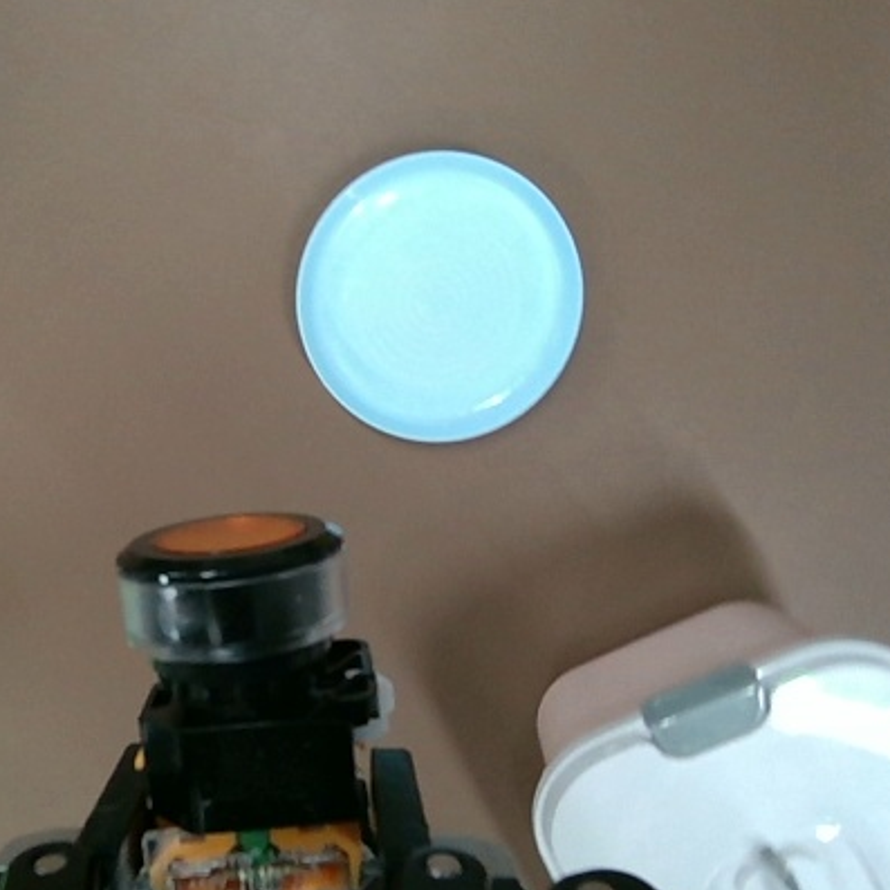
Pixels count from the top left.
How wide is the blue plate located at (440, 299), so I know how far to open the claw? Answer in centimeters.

18.8

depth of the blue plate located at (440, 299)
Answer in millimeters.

582

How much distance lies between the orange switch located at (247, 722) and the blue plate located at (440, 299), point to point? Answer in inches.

19.2

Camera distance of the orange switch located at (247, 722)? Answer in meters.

0.131

